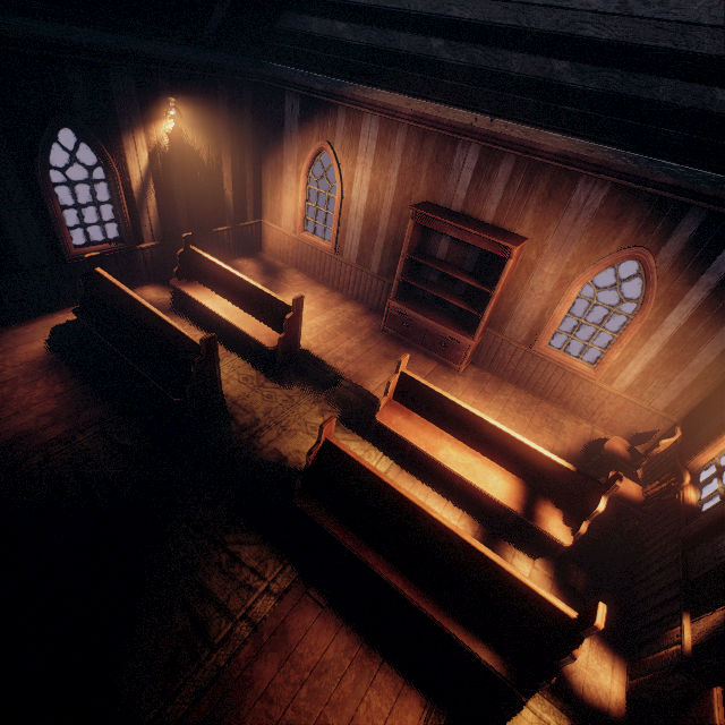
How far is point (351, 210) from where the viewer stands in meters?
7.81

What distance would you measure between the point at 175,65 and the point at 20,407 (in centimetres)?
608

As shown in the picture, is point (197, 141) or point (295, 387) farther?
point (197, 141)

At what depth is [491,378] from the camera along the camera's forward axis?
24.1 ft

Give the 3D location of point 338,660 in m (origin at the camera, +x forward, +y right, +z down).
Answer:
(3.49, -0.23, 2.87)

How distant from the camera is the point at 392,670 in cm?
351

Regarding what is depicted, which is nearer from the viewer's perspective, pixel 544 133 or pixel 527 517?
pixel 527 517

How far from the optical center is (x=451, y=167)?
20.6 ft

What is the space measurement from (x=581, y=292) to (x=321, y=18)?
38.9 feet

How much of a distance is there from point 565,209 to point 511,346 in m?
2.51

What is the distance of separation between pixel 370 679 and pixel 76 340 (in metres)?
6.59

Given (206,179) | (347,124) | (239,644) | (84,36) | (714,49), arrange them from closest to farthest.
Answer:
(239,644), (714,49), (84,36), (347,124), (206,179)

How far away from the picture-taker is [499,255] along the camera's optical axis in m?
6.01

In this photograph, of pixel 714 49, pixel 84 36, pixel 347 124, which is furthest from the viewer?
pixel 347 124

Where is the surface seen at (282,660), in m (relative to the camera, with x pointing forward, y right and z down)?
(3.42, -0.75, 2.81)

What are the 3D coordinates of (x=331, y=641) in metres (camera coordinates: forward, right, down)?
(3.59, -0.31, 2.77)

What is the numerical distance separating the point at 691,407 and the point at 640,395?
0.66m

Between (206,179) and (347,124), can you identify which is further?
(206,179)

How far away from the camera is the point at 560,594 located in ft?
14.2

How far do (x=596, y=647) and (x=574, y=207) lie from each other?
5.71 metres

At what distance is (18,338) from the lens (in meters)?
5.99

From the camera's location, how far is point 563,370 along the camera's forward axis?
6.64m

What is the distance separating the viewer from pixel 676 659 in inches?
131
